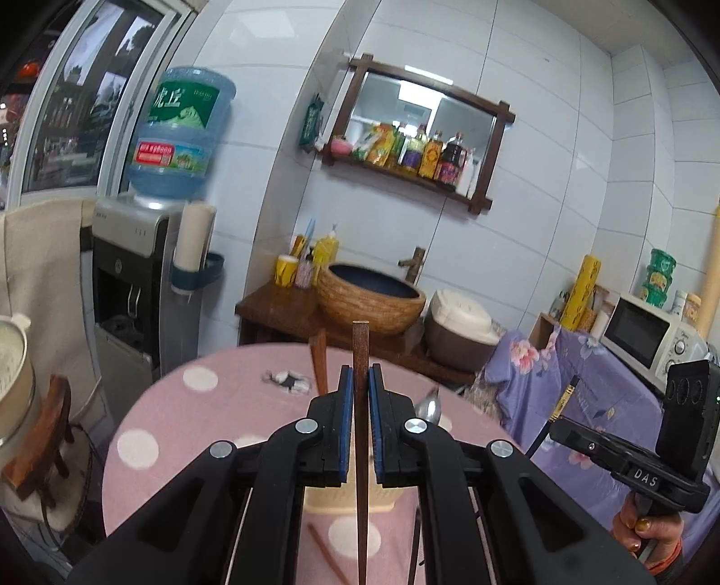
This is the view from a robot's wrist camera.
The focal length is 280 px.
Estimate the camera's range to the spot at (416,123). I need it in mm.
1026 mm
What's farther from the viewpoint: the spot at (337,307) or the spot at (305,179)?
The spot at (305,179)
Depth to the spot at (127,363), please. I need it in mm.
615 mm
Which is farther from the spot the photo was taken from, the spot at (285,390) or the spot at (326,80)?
The spot at (326,80)
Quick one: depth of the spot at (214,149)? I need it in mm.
723 mm
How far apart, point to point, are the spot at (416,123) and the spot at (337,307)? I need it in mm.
861 mm
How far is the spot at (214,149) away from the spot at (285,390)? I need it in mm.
767 mm
